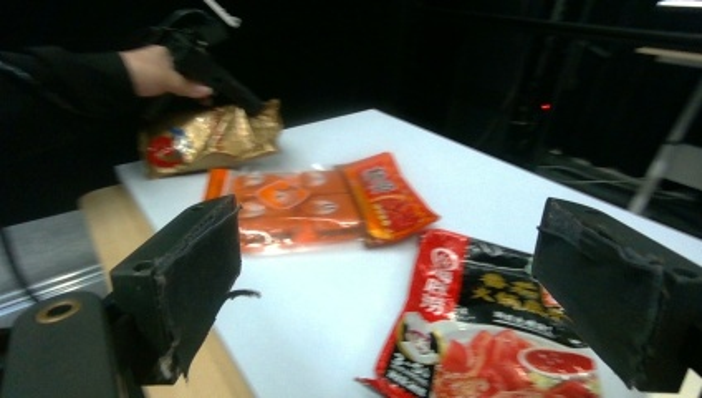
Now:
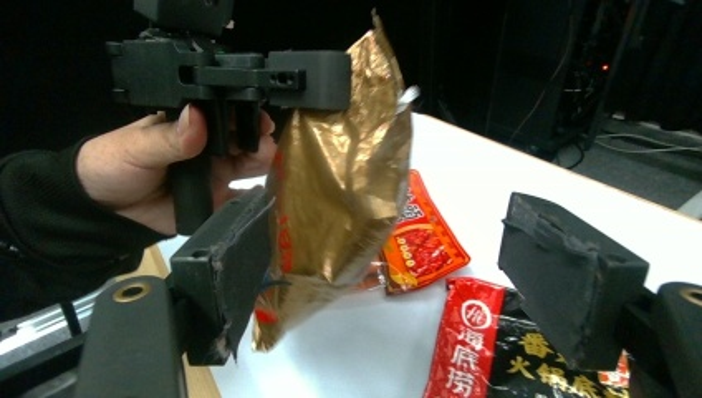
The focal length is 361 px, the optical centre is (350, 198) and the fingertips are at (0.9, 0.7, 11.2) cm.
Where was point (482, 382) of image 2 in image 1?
[452, 304]
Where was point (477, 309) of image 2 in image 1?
[445, 254]
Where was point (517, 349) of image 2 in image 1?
[479, 282]
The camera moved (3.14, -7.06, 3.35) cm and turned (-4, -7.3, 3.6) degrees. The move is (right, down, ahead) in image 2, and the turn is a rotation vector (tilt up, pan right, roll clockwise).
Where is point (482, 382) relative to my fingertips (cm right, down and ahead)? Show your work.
Match in image 1: (452, 304)
Lens distortion: small
Corrected for the turn = (452, 304) rotated by (4, 7.3, -3.6) degrees = (507, 273)
Disparity in y = 273 - 382 = -109 px
Pixels from centre = 273 - 198 = 75 px
Depth = (focal length · move down - pixels from centre · move ahead) / disparity = (361 · (-7.06) - 75 · 3.35) / (-109) = (-2548.66 - 251.25) / (-109) = -2799.91 / (-109) = 25.7 cm
Right of the camera = (x - centre x) · depth / focal length = (482 - 350) · 25.7 / 361 = 9.4 cm
Down from the camera = (y - centre y) · depth / focal length = (382 - 198) · 25.7 / 361 = 13.1 cm
From the fingertips = (right, down, depth) - fingertips = (9.4, 13.1, 25.7) - (0.9, 0.7, 11.2) = (8.5, 12.4, 14.5) cm
Would closing now pinch that exact spot? no
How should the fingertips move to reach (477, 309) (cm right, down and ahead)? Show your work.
Match in image 1: (445, 254)
Lens distortion: small
Corrected for the turn = (445, 254) rotated by (4, 7.3, -3.6) degrees = (498, 223)
Disparity in y = 223 - 309 = -86 px
Pixels from centre = 223 - 198 = 25 px
Depth = (focal length · move down - pixels from centre · move ahead) / disparity = (361 · (-7.06) - 25 · 3.35) / (-86) = (-2548.66 - 83.75) / (-86) = -2632.41 / (-86) = 30.6 cm
Right of the camera ≈ 10.9 cm
Down from the camera ≈ 9.5 cm
From the fingertips = (right, down, depth) - fingertips = (10.9, 9.5, 30.6) - (0.9, 0.7, 11.2) = (10.0, 8.8, 19.4) cm
Would closing now pinch that exact spot? no
